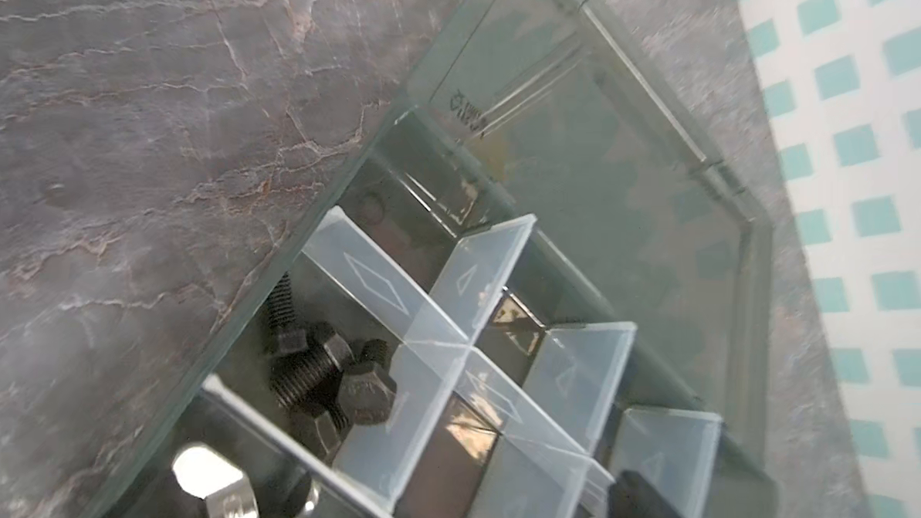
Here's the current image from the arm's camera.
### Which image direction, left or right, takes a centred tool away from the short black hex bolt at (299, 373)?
right

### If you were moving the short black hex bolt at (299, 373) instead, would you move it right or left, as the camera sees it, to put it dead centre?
right

